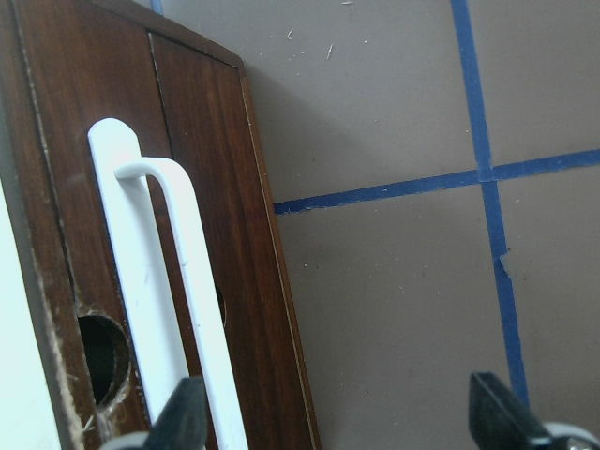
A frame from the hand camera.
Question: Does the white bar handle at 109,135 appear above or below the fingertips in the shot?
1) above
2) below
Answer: 1

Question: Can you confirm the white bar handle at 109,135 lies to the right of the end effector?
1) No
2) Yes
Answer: 1

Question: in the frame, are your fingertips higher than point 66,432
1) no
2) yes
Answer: 2

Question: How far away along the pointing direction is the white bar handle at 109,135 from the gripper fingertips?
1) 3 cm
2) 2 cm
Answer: 2

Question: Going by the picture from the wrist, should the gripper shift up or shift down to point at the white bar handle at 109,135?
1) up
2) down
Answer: 1

